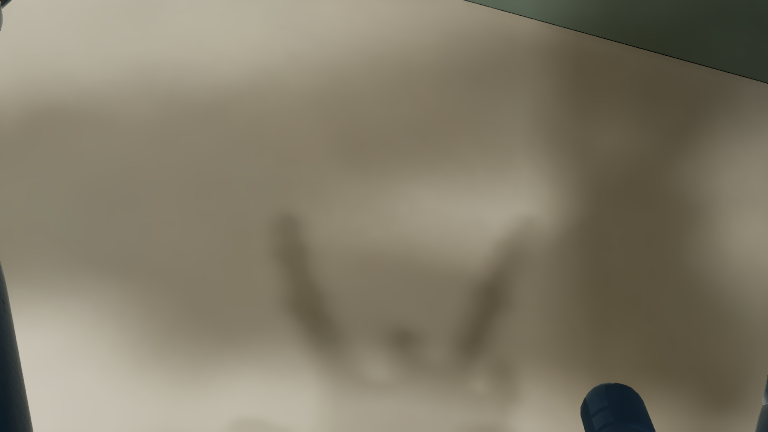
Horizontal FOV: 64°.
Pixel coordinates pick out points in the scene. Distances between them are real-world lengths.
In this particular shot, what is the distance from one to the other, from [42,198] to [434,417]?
13.29 inches

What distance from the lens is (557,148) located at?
1.993ft

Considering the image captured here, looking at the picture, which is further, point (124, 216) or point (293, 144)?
point (293, 144)

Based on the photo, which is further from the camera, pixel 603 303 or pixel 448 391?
pixel 603 303

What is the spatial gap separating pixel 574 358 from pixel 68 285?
399mm

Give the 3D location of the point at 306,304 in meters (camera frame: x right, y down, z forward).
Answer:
(-0.060, 0.069, 0.475)

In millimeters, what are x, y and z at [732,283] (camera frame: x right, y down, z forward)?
(337, 65, 590)

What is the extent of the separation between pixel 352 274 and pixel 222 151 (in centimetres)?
15.1

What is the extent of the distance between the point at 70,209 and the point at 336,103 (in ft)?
0.79

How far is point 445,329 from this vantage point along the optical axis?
49.5cm

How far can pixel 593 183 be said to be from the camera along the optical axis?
0.60m

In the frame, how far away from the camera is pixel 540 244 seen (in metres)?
0.55

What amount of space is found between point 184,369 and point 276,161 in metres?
0.19

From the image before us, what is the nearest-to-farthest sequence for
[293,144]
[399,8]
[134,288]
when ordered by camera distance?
[134,288]
[293,144]
[399,8]

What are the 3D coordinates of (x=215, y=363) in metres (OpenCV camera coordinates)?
(-0.121, 0.106, 0.439)

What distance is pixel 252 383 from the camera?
440 millimetres

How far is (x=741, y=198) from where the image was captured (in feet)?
2.11

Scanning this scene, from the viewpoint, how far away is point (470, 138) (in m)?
0.58

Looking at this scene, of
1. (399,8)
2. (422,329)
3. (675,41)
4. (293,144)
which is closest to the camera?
(422,329)

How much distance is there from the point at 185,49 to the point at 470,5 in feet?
1.00

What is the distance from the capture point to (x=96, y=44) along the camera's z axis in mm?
526

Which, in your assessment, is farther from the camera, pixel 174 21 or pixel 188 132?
pixel 174 21

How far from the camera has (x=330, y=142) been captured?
0.54 meters
